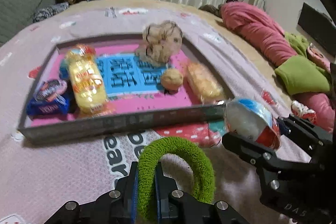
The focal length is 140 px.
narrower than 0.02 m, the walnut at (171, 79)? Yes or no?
No.

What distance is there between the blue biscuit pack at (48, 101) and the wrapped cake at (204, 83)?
The Euclidean distance from the blue biscuit pack at (48, 101) to the wrapped cake at (204, 83) measures 0.219 m.

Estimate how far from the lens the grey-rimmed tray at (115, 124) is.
The grey-rimmed tray at (115, 124) appears at a camera distance of 0.158 m.

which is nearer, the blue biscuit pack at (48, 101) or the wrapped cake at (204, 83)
Comparing the blue biscuit pack at (48, 101) and the wrapped cake at (204, 83), the smaller distance from the camera belongs to the blue biscuit pack.

